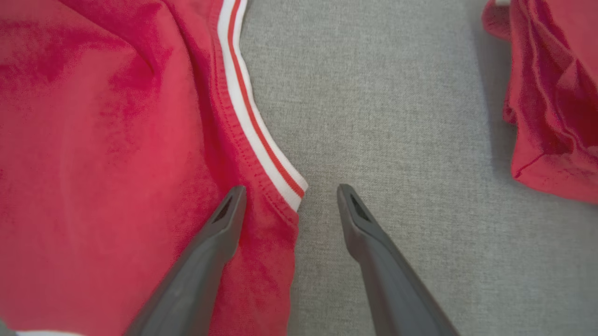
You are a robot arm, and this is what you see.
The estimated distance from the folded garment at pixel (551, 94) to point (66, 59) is 10.0 in.
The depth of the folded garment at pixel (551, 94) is 4.0 in.
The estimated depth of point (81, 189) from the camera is 4.4 in.
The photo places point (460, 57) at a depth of 5.7 in.
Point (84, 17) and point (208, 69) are 3.0 in apart.
